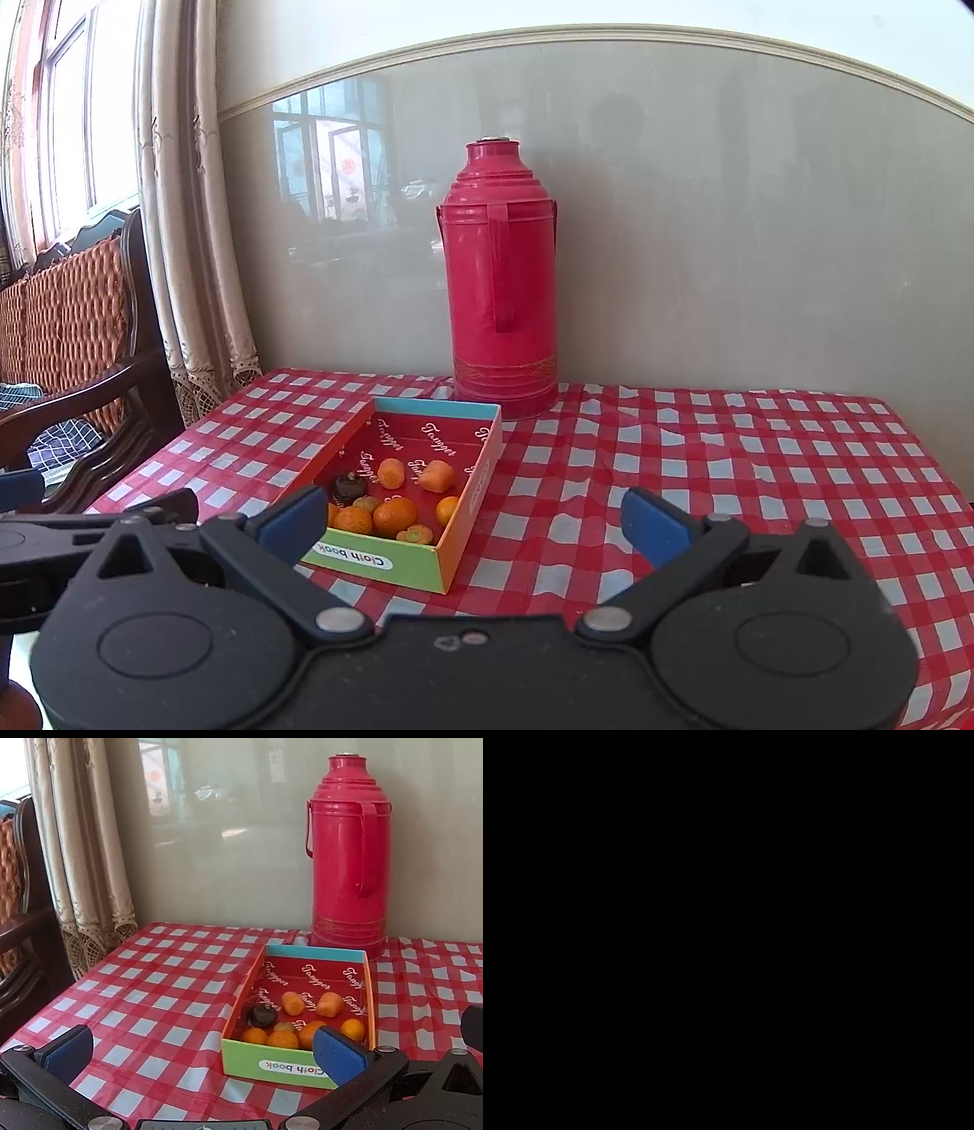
Depth reading at the shallow cardboard box near (x=276, y=1067)? Roughly is fine. Answer in a sentence.
The shallow cardboard box near (x=276, y=1067) sits 34 centimetres from the camera.
The spot at pixel (x=155, y=1126) is how far from the camera? Roughly is fine. Answer in a sentence.
The distance between the lens and the spot at pixel (x=155, y=1126) is 6 centimetres.
If I'm looking through this camera, how far away is the tall red thermos flask near (x=348, y=857)? Roughly is fine. Answer in a sentence.
In this image, the depth of the tall red thermos flask near (x=348, y=857) is roughly 52 centimetres.
Estimate, in the real 3D scene, the distance from the tall red thermos flask near (x=348, y=857) to the spot at pixel (x=472, y=803). Roughly is fine. Answer in a sentence.
The vector from the tall red thermos flask near (x=348, y=857) to the spot at pixel (x=472, y=803) has a length of 34 centimetres.
Identify the one closer to the camera: the curtain near (x=69, y=794) or the spot at pixel (x=359, y=876). Answer in a sentence.
Comparing the curtain near (x=69, y=794) and the spot at pixel (x=359, y=876), the smaller distance from the camera belongs to the spot at pixel (x=359, y=876).
What's the distance between the shallow cardboard box near (x=276, y=1067) and the curtain near (x=69, y=794)? Roughly is fine. Answer in a sentence.
A straight line from the shallow cardboard box near (x=276, y=1067) to the curtain near (x=69, y=794) would be 71 centimetres long.
Camera-wise, the spot at pixel (x=219, y=772) or the spot at pixel (x=378, y=920), which is closer? Answer in a sentence.
For the spot at pixel (x=219, y=772) versus the spot at pixel (x=378, y=920), closer to the camera is the spot at pixel (x=378, y=920).
Depth ordering question: the spot at pixel (x=161, y=952) in front of the spot at pixel (x=336, y=955) relative to the camera? True or false?
false
